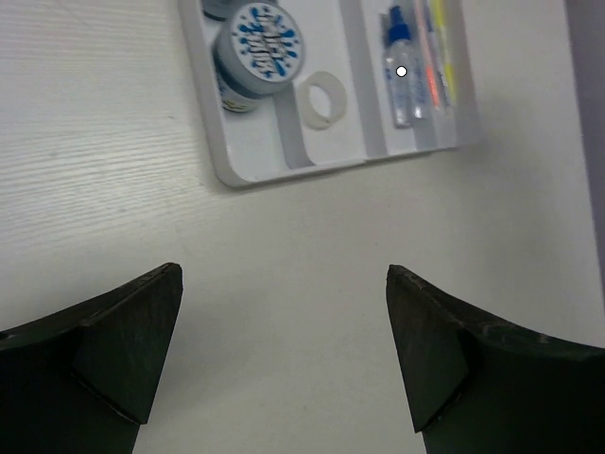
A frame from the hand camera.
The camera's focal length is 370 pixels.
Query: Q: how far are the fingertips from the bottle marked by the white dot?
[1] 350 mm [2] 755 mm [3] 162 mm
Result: [1] 350 mm
